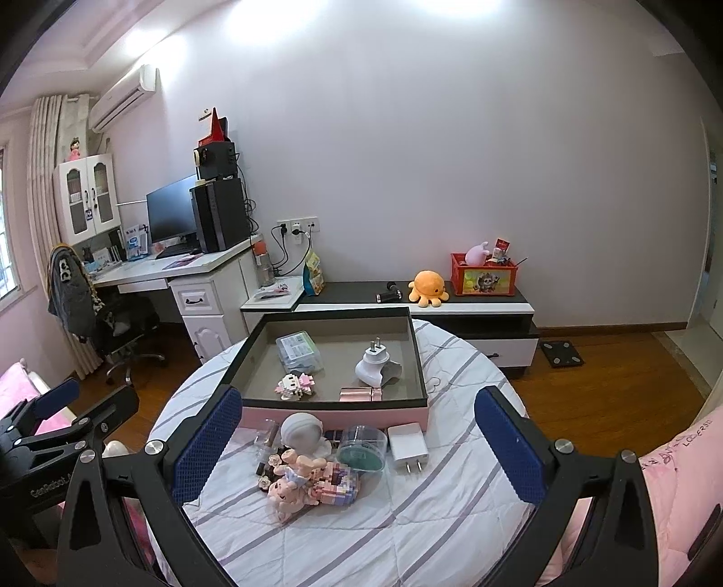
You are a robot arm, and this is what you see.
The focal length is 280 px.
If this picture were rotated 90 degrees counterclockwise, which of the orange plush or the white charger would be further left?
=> The orange plush
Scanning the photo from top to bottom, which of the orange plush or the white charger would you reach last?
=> The white charger
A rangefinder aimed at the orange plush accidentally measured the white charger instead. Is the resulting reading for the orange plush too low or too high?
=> Too low
